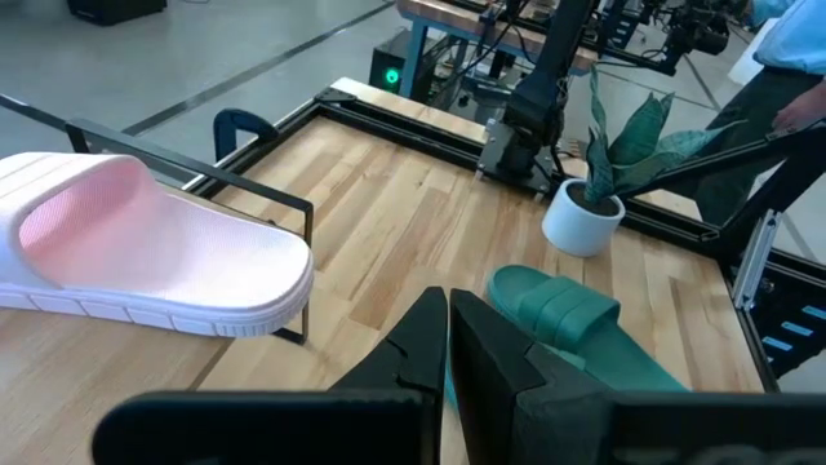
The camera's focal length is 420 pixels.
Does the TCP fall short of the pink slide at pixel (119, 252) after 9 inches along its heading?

No

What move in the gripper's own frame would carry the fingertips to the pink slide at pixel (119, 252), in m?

Move 0.186 meters to the left, 0.037 meters down and 0.130 meters forward.

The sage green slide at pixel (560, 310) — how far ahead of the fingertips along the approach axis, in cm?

Looks like 30.4 centimeters.

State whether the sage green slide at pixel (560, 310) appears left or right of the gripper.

I'm going with right.

